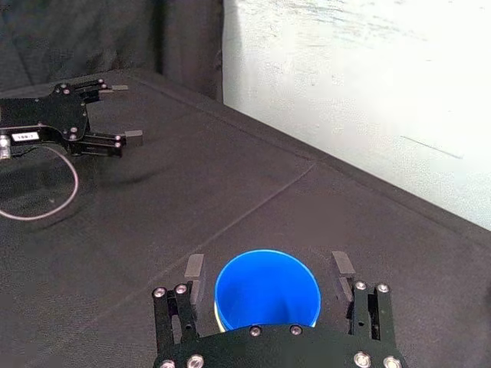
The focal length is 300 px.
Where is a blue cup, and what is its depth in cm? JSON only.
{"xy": [265, 287], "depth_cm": 22.1}
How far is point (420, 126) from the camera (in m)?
0.619
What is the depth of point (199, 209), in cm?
37.3
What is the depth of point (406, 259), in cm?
32.8
